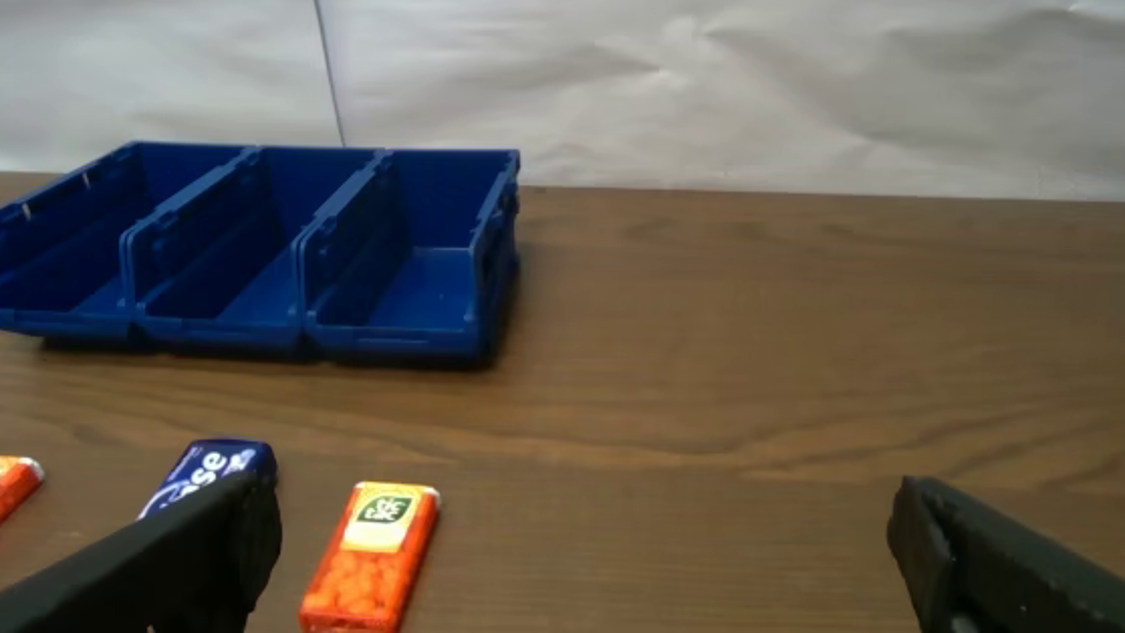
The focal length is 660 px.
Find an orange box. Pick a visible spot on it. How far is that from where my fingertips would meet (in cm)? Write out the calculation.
Where the fingertips would meet: at (593, 479), depth ~ 9.9 cm
Orange box: at (359, 591), depth ~ 24.8 cm
Ahead = object depth - fingertip depth = 24.8 - 9.9 = 14.9 cm
Right of the fingertips ~ -8.8 cm
Down from the fingertips ~ 8.8 cm
Straight-line distance = sqrt(ahead**2 + right**2 + down**2) = sqrt(14.9**2 + (-8.8)**2 + 8.8**2) = 19.4 cm
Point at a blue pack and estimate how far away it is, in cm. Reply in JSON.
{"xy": [216, 458], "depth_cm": 29.7}
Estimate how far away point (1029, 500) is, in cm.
30.6
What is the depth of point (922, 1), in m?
0.511
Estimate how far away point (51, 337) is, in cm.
41.2
